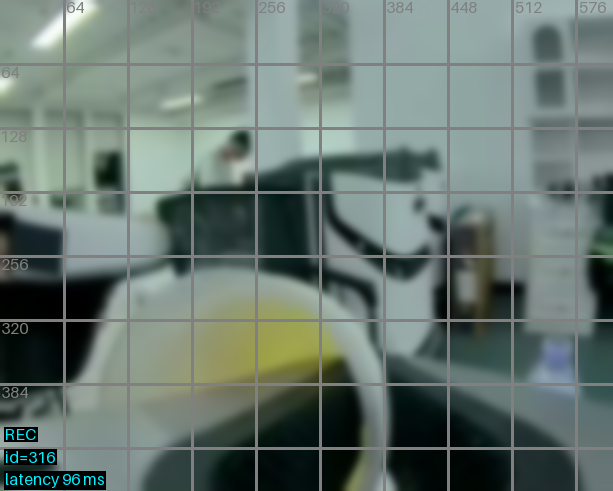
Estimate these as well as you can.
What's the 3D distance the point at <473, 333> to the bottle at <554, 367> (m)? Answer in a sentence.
The point at <473, 333> and the bottle at <554, 367> sit about 1.69 m from each other.
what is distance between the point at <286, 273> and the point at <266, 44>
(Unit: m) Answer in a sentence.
As the crow flies, the point at <286, 273> to the point at <266, 44> is 1.33 m.
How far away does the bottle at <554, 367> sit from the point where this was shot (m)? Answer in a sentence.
The bottle at <554, 367> has a depth from the camera of 0.30 m.
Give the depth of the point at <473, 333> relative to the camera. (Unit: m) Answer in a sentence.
In camera coordinates, the point at <473, 333> has a depth of 1.80 m.
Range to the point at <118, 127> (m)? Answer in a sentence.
The distance from the camera to the point at <118, 127> is 6.14 m.
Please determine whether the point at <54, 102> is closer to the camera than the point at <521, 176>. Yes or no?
No.
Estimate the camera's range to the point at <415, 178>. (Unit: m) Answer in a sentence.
The point at <415, 178> sits 1.33 m from the camera.
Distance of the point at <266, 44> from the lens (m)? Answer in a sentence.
The distance between the lens and the point at <266, 44> is 1.77 m.
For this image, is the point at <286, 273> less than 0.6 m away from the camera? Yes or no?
No.
